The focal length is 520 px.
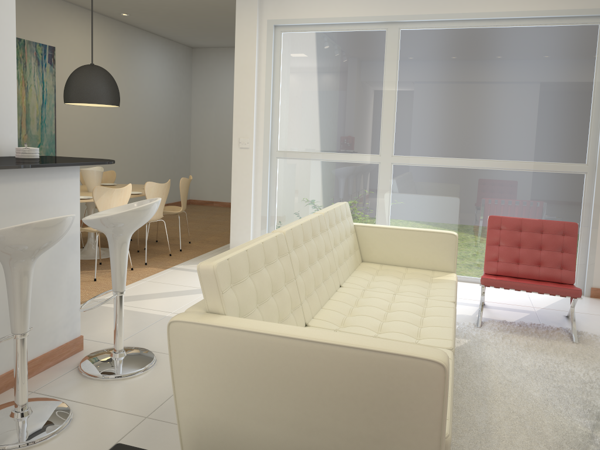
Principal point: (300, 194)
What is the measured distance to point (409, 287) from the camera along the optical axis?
347 cm

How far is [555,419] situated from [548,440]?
0.22 metres

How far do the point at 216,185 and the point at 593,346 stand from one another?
800 cm

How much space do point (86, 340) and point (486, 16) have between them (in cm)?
452

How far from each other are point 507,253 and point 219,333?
3.26m

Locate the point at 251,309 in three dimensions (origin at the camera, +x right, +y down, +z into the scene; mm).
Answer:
(-198, 467, 2102)

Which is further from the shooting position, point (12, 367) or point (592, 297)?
point (592, 297)

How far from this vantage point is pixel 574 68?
16.2 ft

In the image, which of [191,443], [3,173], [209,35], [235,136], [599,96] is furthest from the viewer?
[209,35]

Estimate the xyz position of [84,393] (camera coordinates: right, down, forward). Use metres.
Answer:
(-1.15, 1.07, 2.78)

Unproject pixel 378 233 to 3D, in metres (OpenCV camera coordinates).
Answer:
(0.62, 0.31, 4.09)

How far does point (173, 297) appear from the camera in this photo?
448 cm

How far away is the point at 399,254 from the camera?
405 centimetres

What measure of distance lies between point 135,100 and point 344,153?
15.4 ft

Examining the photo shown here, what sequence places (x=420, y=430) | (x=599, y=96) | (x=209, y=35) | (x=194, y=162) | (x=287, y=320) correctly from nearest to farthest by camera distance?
(x=420, y=430)
(x=287, y=320)
(x=599, y=96)
(x=209, y=35)
(x=194, y=162)

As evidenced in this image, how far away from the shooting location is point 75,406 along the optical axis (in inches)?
104

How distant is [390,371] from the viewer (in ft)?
5.33

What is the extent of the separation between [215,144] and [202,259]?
4971mm

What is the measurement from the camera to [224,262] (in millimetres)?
1983

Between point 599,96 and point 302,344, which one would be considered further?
point 599,96

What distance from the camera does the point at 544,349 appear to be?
3615mm

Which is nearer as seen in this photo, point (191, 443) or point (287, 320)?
point (191, 443)

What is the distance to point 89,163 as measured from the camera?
3128 millimetres
